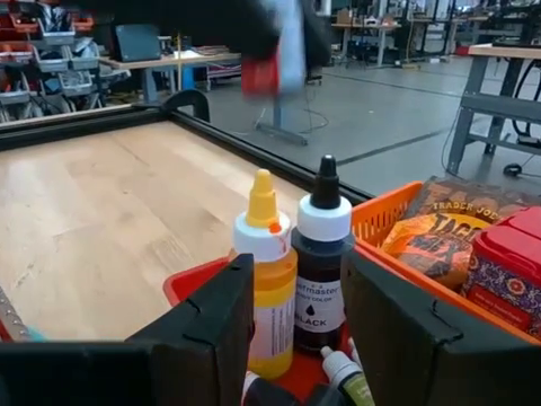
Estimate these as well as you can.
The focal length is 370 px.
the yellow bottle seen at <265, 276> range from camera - 166 millimeters
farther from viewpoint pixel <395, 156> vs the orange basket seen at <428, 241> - pixel <395, 156>
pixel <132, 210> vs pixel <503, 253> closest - pixel <503, 253>
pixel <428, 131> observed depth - 3392 millimeters
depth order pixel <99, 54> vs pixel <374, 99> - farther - pixel <374, 99>
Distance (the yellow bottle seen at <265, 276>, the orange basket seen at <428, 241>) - 138 millimeters
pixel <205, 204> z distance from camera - 388 millimeters
